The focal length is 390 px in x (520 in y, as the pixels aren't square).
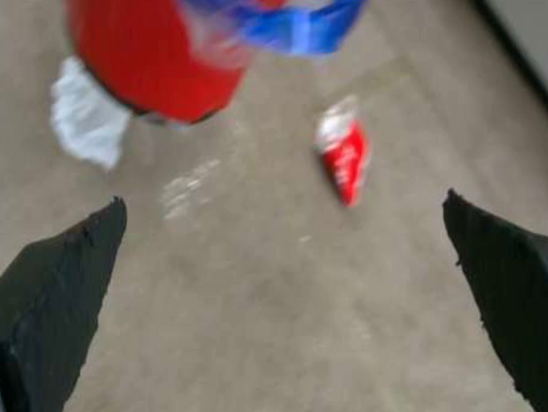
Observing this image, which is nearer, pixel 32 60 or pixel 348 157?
pixel 32 60

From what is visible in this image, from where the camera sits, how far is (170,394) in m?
0.420

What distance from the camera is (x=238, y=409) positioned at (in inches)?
17.87

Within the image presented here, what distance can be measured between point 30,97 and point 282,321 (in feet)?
1.264

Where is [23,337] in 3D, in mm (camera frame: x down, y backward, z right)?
(18, -69, -46)

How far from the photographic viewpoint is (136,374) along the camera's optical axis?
0.410m

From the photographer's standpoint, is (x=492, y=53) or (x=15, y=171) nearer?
(x=15, y=171)

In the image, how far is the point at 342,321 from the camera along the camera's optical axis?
595mm

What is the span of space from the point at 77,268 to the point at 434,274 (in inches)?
30.40

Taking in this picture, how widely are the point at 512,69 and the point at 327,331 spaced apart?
4.461 ft

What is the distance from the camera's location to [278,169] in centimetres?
64.1

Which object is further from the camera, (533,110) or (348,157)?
(533,110)

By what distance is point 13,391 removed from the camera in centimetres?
6.8

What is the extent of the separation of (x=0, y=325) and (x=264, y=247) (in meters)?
0.498

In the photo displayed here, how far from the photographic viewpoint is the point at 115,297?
429mm

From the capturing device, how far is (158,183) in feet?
1.672

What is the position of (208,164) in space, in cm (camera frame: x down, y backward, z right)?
(-4.4, -56.3, -9.5)

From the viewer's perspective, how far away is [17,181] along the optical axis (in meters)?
0.419

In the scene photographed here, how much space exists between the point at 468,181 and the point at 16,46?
3.174 feet

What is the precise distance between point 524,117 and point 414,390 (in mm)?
1083

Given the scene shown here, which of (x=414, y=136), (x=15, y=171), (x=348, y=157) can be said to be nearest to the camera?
(x=15, y=171)

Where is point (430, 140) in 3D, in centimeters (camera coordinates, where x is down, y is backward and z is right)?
(-11.9, -97.6, 38.1)

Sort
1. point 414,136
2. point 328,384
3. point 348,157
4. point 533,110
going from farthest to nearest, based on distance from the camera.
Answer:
point 533,110 > point 414,136 > point 348,157 > point 328,384
